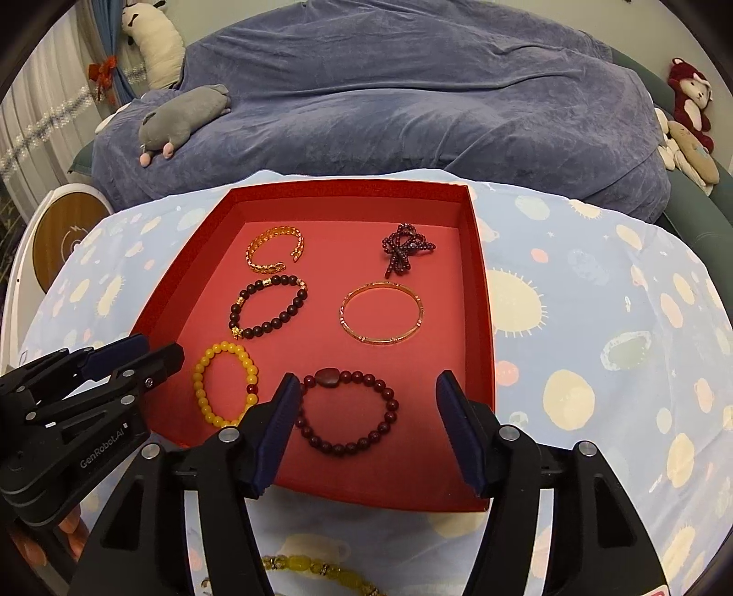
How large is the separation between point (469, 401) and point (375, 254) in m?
0.176

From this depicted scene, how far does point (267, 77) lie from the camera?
84.7 centimetres

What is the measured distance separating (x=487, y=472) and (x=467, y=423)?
0.020 metres

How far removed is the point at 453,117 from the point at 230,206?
645 millimetres

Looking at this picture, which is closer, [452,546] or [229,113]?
[452,546]

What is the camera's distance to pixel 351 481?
0.142 meters

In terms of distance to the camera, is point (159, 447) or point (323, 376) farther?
point (323, 376)

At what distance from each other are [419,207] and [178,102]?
3.537ft

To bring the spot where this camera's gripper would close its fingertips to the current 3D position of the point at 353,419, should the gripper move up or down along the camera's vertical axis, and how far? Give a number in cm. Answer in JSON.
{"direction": "down", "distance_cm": 3.2}

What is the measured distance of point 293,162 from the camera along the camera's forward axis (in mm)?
692

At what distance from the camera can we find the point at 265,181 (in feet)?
1.129

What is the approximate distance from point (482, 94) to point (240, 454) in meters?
1.139

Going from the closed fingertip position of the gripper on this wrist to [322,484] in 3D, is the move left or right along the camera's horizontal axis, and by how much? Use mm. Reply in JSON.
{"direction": "left", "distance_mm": 28}

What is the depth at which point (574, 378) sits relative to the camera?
6.45 inches

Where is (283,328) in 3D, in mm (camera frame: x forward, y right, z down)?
(209, -64, 16)

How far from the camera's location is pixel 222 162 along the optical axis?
2.293 feet

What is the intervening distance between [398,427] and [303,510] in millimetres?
78

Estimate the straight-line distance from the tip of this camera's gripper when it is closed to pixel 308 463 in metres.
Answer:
0.070

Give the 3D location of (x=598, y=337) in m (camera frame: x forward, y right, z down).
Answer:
(0.179, 0.193, 0.024)

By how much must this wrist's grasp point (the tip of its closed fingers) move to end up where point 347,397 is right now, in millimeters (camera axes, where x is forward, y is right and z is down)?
(45, -14, 20)

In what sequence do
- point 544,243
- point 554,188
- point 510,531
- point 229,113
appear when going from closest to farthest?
point 510,531
point 544,243
point 554,188
point 229,113

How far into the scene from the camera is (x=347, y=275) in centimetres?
23.5

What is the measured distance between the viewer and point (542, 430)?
147 millimetres

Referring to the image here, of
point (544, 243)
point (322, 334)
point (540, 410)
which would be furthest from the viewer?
point (544, 243)

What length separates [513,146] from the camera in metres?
0.591

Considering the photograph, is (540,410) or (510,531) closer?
(510,531)

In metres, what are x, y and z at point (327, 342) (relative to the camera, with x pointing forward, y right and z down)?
(0.200, -0.029, 0.024)
